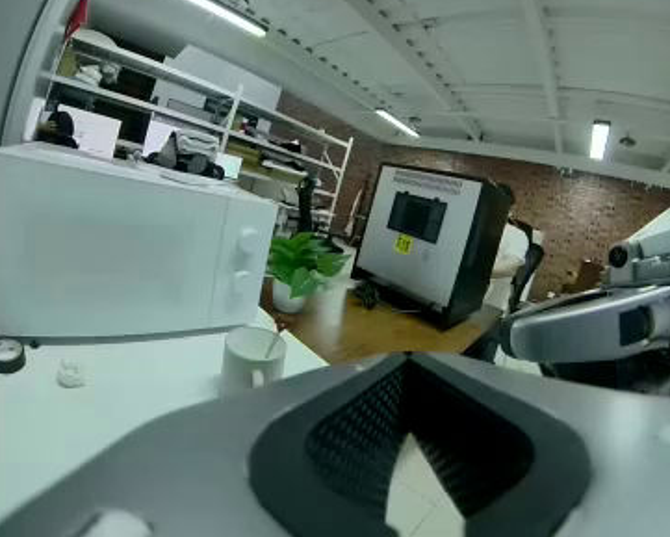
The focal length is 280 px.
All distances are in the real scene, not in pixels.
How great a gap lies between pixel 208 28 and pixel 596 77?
471.6cm

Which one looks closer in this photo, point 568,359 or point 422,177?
point 568,359

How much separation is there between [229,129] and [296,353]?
316.0 cm

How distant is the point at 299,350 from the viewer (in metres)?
0.56

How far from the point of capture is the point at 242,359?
34.8 centimetres

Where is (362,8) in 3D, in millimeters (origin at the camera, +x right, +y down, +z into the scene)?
(141, -2415, 1961)

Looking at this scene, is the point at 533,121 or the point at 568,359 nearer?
the point at 568,359

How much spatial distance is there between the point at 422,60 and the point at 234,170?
2513mm

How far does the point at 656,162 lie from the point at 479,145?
304.1 centimetres

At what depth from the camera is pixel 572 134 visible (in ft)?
9.50

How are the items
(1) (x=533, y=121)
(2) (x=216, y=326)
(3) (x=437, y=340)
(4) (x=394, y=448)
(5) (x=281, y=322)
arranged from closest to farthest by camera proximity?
(4) (x=394, y=448)
(2) (x=216, y=326)
(5) (x=281, y=322)
(3) (x=437, y=340)
(1) (x=533, y=121)

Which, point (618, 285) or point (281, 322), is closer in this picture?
point (618, 285)

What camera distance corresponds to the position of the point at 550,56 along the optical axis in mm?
1565

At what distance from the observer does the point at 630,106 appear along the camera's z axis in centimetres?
170.5

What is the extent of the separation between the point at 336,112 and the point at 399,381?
5110 mm

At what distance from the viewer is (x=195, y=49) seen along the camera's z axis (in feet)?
10.95

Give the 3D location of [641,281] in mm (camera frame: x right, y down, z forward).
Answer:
(204, 19, 123)

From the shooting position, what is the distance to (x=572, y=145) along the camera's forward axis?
3.17 m

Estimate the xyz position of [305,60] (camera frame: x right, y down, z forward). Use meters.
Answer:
(-0.541, -2.864, 3.328)

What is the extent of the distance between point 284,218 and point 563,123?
3.85 m

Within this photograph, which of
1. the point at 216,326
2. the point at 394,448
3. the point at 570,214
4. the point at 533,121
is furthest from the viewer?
the point at 570,214

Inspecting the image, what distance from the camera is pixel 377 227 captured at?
0.99m

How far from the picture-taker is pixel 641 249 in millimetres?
131
